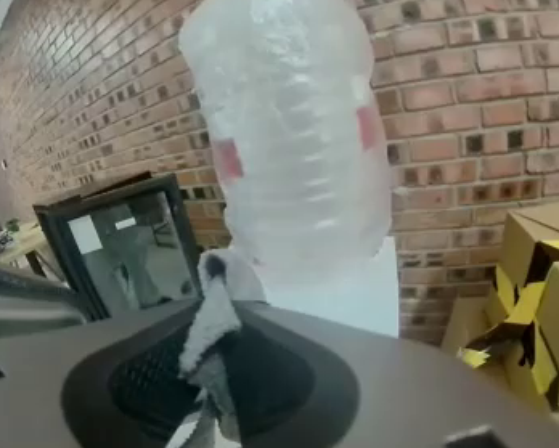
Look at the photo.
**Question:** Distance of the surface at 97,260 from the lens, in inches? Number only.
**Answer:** 22.7

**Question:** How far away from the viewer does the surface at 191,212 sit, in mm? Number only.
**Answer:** 857

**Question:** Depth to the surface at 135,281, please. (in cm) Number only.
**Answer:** 67.8

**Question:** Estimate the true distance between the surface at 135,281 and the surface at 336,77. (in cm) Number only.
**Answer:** 75.7

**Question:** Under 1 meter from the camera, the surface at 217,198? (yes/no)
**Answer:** Yes.

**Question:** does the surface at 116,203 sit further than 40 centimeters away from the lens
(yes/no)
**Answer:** Yes.

